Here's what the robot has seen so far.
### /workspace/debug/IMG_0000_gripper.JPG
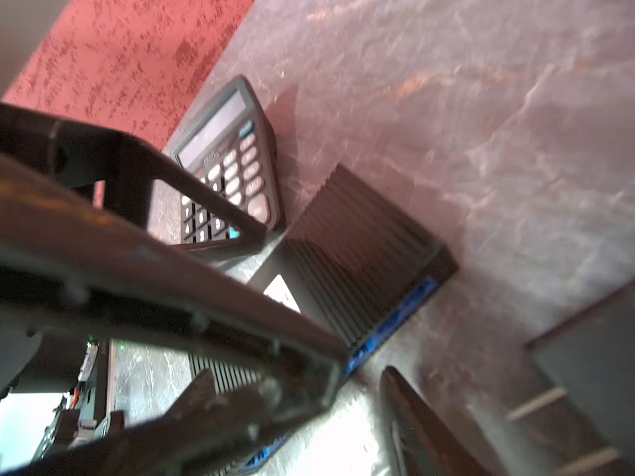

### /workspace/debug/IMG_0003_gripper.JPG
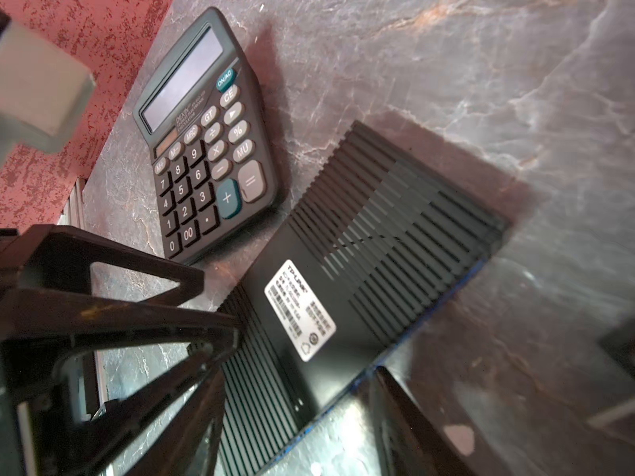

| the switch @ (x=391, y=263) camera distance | 9.5 cm |
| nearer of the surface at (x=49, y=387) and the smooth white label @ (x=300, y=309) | the surface at (x=49, y=387) |
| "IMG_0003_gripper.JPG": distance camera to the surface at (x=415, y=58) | 13.4 cm |
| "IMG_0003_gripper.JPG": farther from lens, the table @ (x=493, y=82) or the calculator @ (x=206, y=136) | the calculator |
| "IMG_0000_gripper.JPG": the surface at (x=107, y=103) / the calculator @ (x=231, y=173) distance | 39.0 cm |
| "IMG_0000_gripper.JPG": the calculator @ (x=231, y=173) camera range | 21.3 cm |
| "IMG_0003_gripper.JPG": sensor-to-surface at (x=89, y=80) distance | 8.5 cm |
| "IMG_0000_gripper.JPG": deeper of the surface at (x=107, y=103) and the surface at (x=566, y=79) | the surface at (x=107, y=103) |
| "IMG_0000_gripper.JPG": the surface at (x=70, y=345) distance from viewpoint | 28.2 cm |
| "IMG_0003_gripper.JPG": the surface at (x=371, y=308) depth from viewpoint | 9.5 cm |
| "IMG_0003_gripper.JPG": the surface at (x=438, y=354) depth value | 10.5 cm |
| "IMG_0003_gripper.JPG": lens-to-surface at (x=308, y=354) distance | 10.5 cm |
